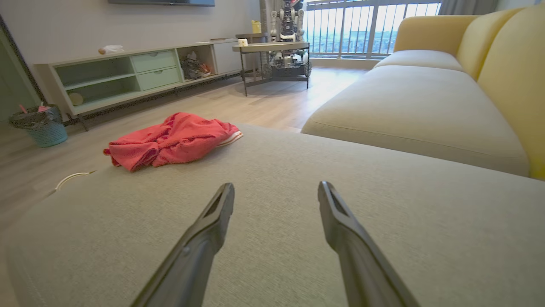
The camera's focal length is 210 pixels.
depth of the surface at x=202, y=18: 2.49 metres
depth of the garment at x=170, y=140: 0.38 metres
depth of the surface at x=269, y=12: 3.13 metres
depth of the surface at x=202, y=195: 0.30 metres
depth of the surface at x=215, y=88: 2.62 metres
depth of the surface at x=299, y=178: 0.31 metres
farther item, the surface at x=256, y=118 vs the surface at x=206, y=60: the surface at x=206, y=60
